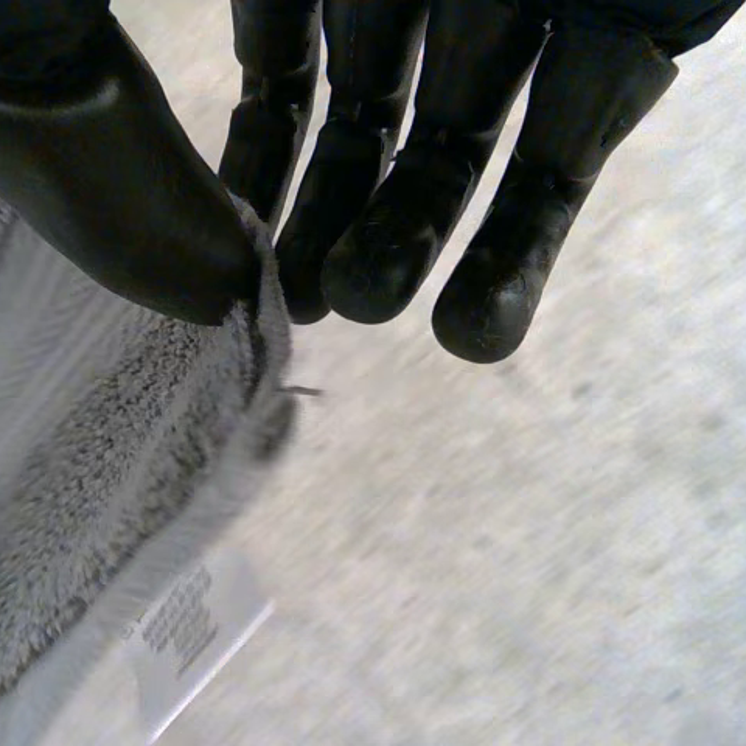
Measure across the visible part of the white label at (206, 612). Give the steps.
Real size ~ 13.8 cm
Endpoints: (138, 688), (249, 566)
Size in pixels = sqrt((249 - 138)**2 + (688 - 566)**2) = 165 px
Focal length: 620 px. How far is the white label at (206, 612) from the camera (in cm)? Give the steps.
Distance = focal length * real size / size in pixels = 620 * 13.8 / 165 = 51.9 cm
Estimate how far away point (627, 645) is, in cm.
48.1
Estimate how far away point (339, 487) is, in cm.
52.3
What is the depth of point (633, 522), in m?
0.495
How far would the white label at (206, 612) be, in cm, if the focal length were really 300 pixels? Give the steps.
Distance = focal length * real size / size in pixels = 300 * 13.8 / 165 = 25.1 cm
